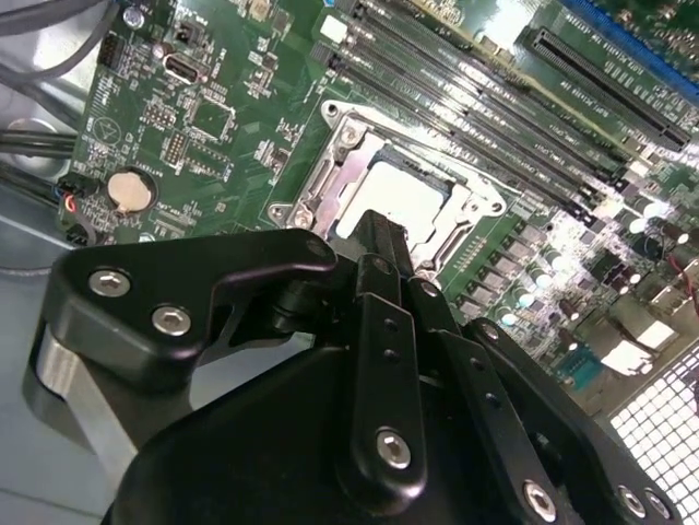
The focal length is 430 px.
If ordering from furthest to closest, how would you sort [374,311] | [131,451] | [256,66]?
1. [256,66]
2. [374,311]
3. [131,451]

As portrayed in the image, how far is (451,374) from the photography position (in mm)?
90

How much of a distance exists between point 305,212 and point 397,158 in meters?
0.051

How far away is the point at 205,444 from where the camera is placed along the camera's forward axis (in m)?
0.059

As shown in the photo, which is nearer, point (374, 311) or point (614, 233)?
point (374, 311)

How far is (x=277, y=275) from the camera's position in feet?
0.321

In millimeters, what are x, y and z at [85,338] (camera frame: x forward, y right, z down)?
(67, -41, 12)

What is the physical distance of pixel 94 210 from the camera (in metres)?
0.217

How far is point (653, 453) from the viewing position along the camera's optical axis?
0.213 metres

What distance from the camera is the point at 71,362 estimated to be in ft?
0.228

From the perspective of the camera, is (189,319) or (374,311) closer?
(189,319)

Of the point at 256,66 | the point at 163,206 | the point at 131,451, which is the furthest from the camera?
the point at 163,206

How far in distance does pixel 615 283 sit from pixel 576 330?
0.038 meters

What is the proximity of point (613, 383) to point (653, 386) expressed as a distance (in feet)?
0.075

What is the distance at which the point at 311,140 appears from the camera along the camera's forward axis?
7.98 inches

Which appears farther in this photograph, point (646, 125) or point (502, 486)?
point (646, 125)

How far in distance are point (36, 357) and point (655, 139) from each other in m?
0.245

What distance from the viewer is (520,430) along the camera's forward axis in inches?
3.12

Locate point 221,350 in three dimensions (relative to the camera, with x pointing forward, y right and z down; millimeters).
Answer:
(96, -28, 20)

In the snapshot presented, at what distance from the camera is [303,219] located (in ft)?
0.706

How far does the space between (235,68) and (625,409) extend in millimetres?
266

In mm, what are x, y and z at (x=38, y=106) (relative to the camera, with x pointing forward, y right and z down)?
(209, -151, -75)

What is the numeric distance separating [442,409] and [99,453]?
61 millimetres
